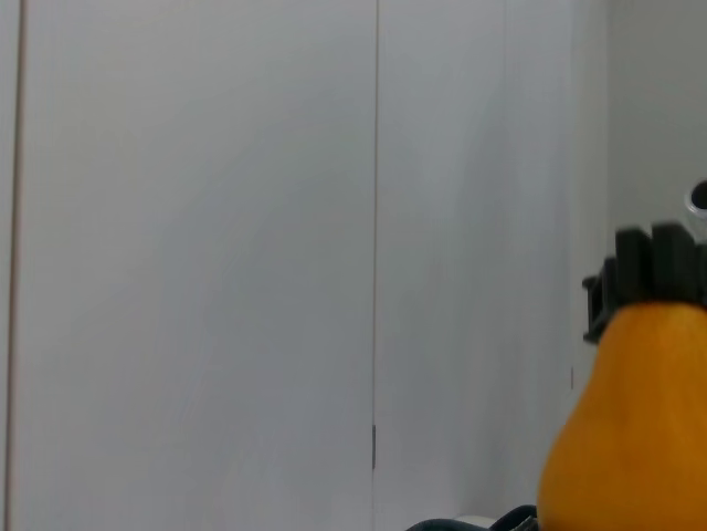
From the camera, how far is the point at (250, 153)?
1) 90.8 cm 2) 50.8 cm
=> 2
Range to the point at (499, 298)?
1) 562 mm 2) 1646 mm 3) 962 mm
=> 3
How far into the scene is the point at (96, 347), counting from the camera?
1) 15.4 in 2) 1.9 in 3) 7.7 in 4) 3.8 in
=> 1
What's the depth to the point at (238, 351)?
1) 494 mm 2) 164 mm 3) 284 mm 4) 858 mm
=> 1
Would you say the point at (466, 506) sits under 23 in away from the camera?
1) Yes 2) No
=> 2
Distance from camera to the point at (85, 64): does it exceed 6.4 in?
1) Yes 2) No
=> 1
